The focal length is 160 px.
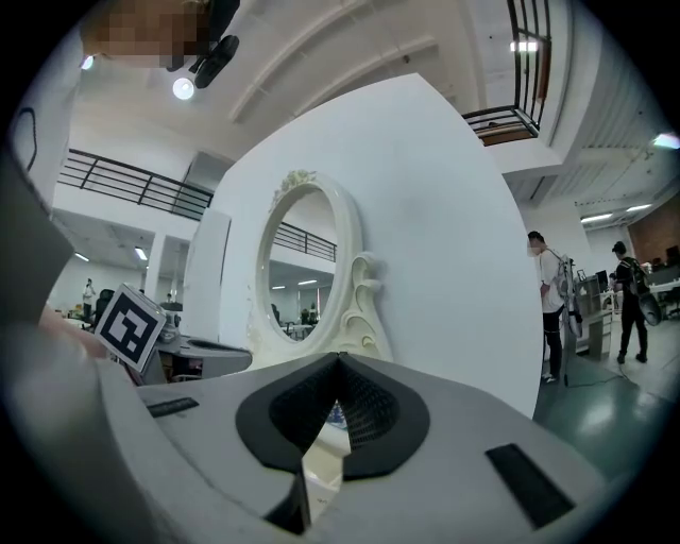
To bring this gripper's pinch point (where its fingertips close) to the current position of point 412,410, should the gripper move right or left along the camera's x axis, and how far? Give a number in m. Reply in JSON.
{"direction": "right", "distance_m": 0.034}

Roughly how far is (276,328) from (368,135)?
2.590 ft

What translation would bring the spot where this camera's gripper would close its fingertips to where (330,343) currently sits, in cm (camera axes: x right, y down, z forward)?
(-1.7, 12.5, 26.7)

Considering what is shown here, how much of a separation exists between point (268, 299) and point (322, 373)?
62.8cm

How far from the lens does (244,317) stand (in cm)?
77.3

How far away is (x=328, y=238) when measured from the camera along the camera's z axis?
1.634 feet

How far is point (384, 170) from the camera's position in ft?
1.37

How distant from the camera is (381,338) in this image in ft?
1.02

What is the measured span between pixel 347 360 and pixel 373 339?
239 mm

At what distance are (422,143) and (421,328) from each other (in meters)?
0.49

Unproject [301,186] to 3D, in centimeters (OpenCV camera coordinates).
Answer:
(-14.9, -32.2, 56.1)

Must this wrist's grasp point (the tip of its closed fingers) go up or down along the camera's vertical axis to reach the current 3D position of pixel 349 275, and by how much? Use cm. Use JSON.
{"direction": "up", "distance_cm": 4.2}

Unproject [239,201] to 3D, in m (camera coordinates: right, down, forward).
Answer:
(-0.892, -0.616, 1.220)

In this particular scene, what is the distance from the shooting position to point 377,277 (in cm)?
37.9

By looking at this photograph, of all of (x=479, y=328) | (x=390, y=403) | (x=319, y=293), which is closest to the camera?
(x=390, y=403)

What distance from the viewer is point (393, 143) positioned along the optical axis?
41.0 centimetres

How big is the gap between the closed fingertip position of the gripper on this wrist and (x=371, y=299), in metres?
0.26

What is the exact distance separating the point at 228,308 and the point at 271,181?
2.877 feet

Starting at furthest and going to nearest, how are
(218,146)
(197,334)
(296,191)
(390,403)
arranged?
(218,146) → (197,334) → (296,191) → (390,403)

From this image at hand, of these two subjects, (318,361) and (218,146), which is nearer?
(318,361)

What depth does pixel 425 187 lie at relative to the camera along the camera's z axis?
0.34m

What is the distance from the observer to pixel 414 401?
2.01 inches

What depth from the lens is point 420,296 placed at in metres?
0.32

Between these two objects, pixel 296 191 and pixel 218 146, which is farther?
pixel 218 146

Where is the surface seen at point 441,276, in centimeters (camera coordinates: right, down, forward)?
(21.0, 1.2, 30.3)

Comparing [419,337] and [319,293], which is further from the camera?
[319,293]

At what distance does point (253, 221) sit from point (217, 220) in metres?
0.61
